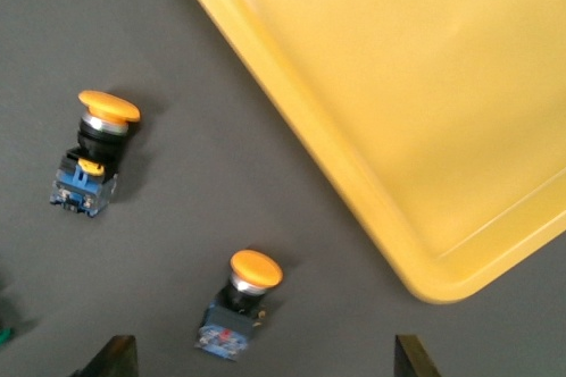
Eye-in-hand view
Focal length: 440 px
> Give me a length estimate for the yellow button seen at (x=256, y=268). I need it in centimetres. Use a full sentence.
The longest visible dimension of the yellow button seen at (x=256, y=268) is 3.9 cm.
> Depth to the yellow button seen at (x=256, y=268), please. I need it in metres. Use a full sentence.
The yellow button seen at (x=256, y=268) is at a depth of 0.319 m.
